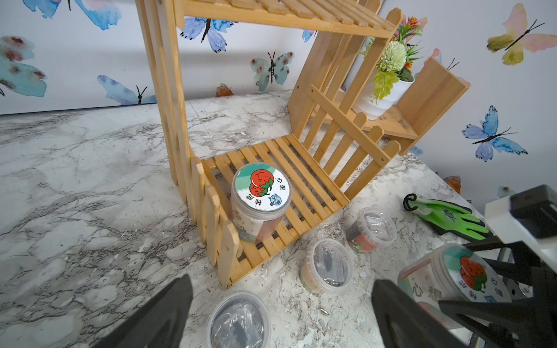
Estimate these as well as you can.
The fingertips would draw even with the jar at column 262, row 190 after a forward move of sixteen centimetres.
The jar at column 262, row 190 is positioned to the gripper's left.
